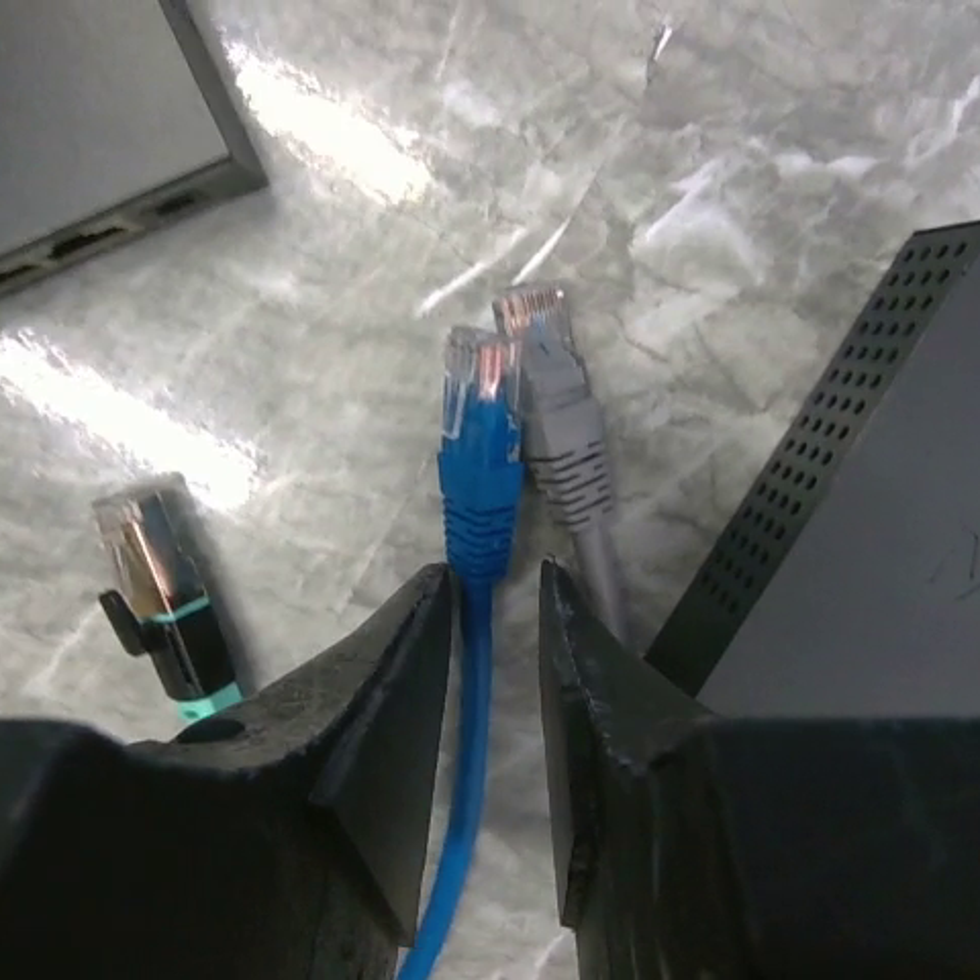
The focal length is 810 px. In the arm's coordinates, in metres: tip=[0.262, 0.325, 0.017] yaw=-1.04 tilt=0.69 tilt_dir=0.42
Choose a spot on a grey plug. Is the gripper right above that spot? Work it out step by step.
Grey plug: at (556, 419)
Where the gripper would land: (490, 584)
Offset right in the picture ~ 0.011 m
Offset up in the picture ~ 0.031 m
Picture right, in the arm's axes = (cos(yaw), sin(yaw)) = (cos(-1.04), sin(-1.04)) = (0.506, -0.862)
Picture up, in the arm's axes = (-sin(yaw), cos(yaw)) = (0.862, 0.506)
Move = offset right * picture right + offset up * picture up = 0.011 * (0.506, -0.862) + 0.031 * (0.862, 0.506) = (0.032, 0.006) m
Goal = tip + move = (0.262, 0.325) + (0.032, 0.006) = (0.294, 0.331) m
Length of the move = sqrt(0.032**2 + 0.006**2) = 0.033 m
Lined up (within 0.02 m)? 0.033 >= 0.02, so no
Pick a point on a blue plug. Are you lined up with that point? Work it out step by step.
Blue plug: at (474, 437)
Where the gripper would land: (490, 584)
Offset right in the picture ~ -0.003 m
Offset up in the picture ~ 0.028 m
Picture right, in the arm's axes = (cos(yaw), sin(yaw)) = (cos(-1.04), sin(-1.04)) = (0.506, -0.862)
Picture up, in the arm's axes = (-sin(yaw), cos(yaw)) = (0.862, 0.506)
Move = offset right * picture right + offset up * picture up = -0.003 * (0.506, -0.862) + 0.028 * (0.862, 0.506) = (0.023, 0.017) m
Goal = tip + move = (0.262, 0.325) + (0.023, 0.017) = (0.285, 0.342) m
Length of the move = sqrt(0.023**2 + 0.017**2) = 0.029 m
Lined up (within 0.02 m)? 0.029 >= 0.02, so no
